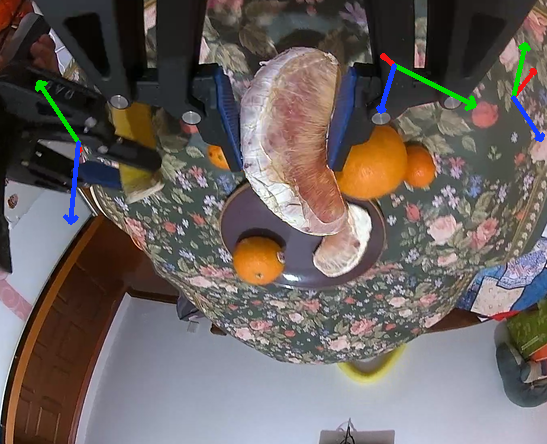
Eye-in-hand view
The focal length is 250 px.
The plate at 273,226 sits 30 cm from the camera.
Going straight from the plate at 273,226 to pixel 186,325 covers 179 cm.
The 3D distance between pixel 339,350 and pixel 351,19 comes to 66 cm.
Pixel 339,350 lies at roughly 56 cm from the camera.
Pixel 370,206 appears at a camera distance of 24 cm.
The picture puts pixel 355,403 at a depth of 105 cm.
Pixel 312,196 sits 12 cm from the camera.
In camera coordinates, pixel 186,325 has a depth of 175 cm.
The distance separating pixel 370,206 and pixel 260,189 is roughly 16 cm.
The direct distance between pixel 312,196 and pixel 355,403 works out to 145 cm.
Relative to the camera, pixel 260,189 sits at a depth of 12 cm.
